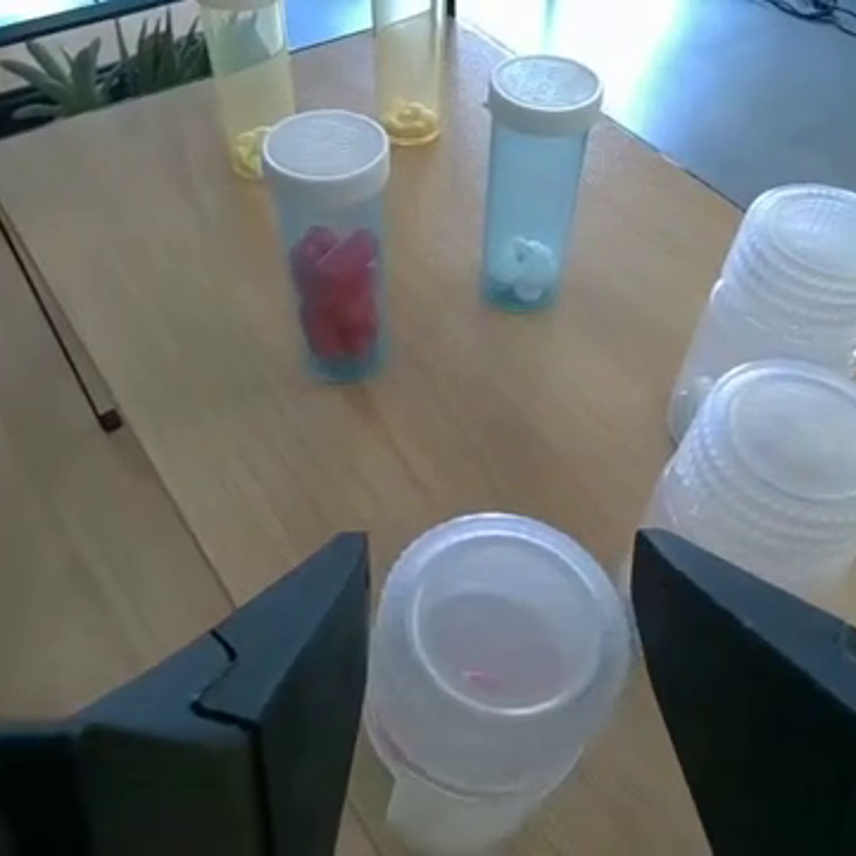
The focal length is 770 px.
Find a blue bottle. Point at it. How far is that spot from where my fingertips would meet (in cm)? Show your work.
Where the fingertips would meet: pixel (516, 561), depth ≈ 10.9 cm
Blue bottle: pixel (545, 86), depth ≈ 17.2 cm
Forward = object depth - fingertip depth = 17.2 - 10.9 = 6.3 cm
Right of the fingertips ≈ 1.3 cm
Down from the fingertips ≈ -9.6 cm
Distance = √(forward² + right² + down²) = √(6.3² + 1.3² + (-9.6)²) = 11.6 cm
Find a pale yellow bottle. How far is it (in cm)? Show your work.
Pixel: (265, 96)
Opposite edges: (217, 90), (290, 81)
Size in the image = √((290 - 217)² + (90 - 81)²) = 74 px
Real size ≈ 2.2 cm
Distance = focal length × real size / size in the image = 770 × 2.2 / 74 = 22.9 cm
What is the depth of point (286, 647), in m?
0.07
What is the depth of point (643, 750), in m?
0.14
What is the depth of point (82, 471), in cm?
35.2
